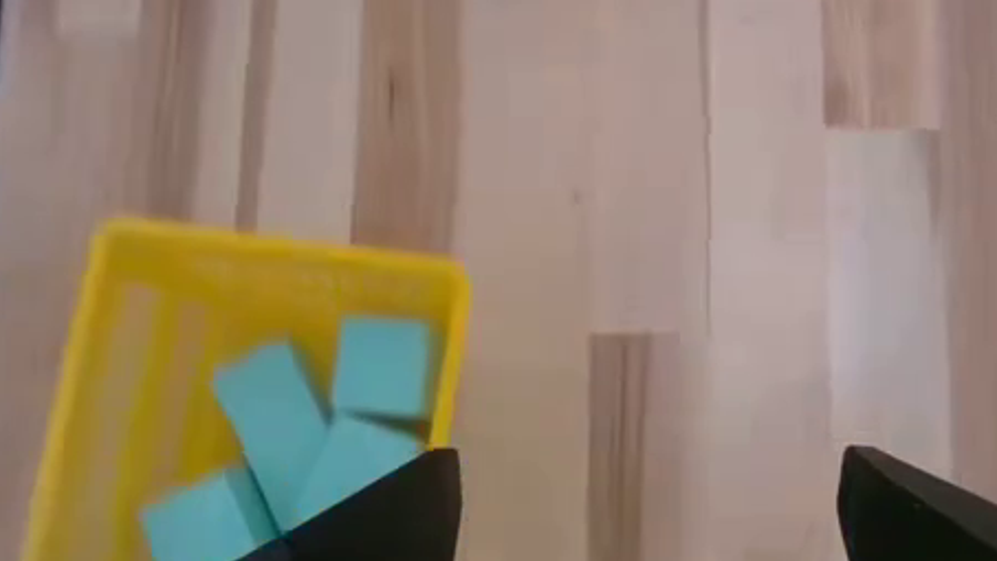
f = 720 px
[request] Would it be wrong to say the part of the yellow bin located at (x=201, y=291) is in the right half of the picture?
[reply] yes
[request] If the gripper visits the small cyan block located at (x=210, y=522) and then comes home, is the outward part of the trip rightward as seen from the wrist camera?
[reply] no
